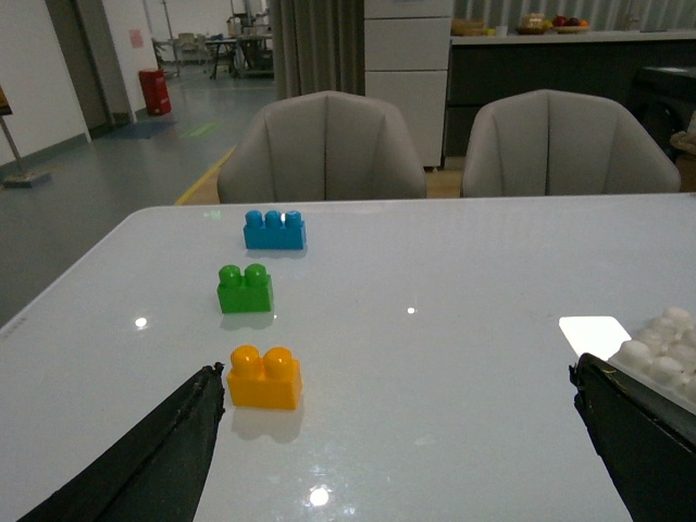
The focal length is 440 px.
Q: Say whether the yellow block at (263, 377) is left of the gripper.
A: Yep
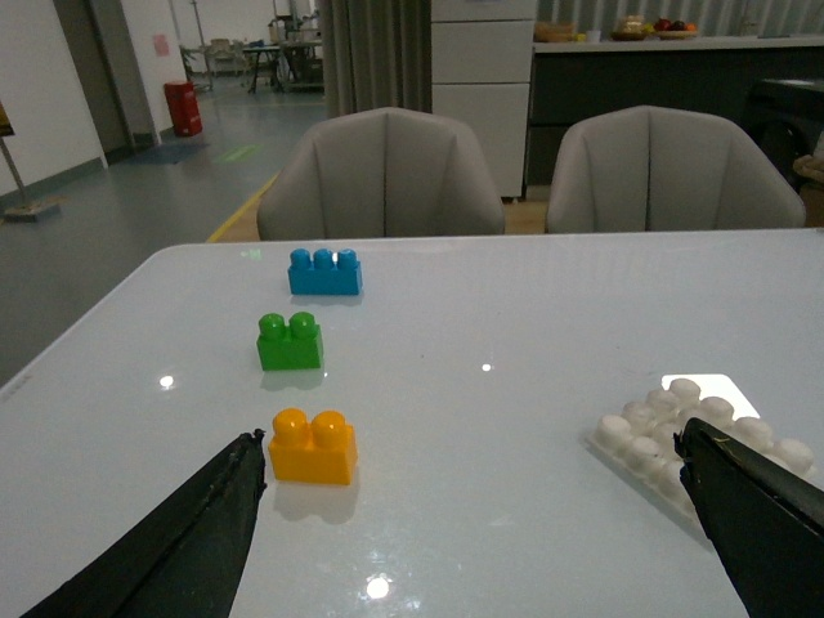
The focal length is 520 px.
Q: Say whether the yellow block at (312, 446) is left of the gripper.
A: Yep
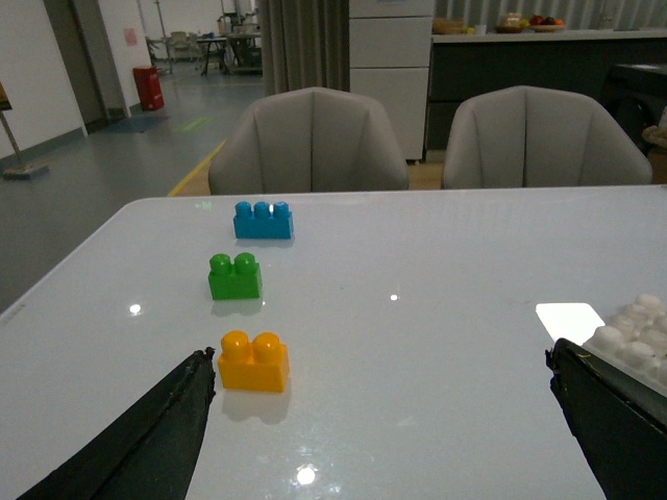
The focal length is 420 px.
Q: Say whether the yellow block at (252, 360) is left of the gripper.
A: Yep
